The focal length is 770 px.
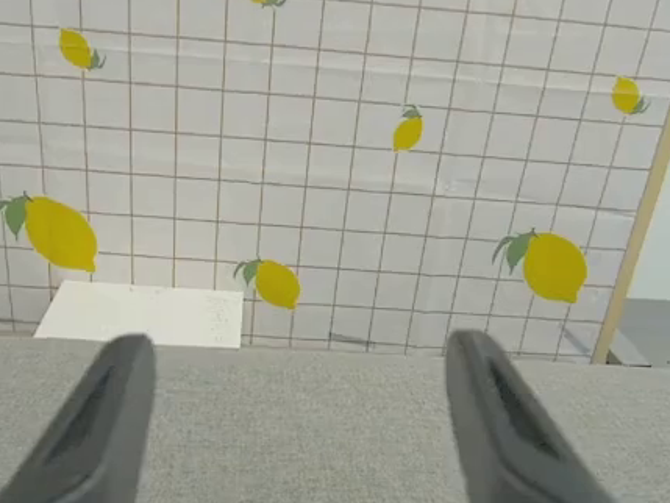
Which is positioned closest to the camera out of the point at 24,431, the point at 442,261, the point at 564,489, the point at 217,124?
the point at 564,489

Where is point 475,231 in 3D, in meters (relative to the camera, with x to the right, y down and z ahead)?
(0.161, -0.023, 0.926)

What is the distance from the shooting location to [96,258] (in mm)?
895

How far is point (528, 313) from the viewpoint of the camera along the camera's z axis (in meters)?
0.98

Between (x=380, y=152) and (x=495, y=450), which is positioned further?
(x=380, y=152)

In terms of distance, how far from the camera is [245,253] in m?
0.91

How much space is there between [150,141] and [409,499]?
2.055 feet

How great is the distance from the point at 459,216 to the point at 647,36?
268 mm

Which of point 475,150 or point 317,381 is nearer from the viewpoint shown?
point 317,381

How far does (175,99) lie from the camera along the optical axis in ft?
2.71

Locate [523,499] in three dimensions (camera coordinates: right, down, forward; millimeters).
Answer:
(23, 30, 93)

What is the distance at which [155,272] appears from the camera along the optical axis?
90.9cm

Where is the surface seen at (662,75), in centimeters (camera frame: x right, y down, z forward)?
(34.9, -18.9, 87.2)

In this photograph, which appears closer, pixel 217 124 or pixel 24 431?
pixel 24 431

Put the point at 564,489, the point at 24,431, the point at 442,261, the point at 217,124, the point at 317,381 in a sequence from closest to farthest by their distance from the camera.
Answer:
the point at 564,489
the point at 24,431
the point at 317,381
the point at 217,124
the point at 442,261

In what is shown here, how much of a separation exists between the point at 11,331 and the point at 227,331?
0.30 meters

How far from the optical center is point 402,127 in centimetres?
86.6

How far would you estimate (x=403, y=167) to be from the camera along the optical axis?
34.87 inches

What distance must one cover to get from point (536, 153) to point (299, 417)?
62.1 cm

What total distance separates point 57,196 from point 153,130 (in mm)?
138

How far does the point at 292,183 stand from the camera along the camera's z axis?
0.88 metres

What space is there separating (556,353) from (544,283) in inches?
4.17

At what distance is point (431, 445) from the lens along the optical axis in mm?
345
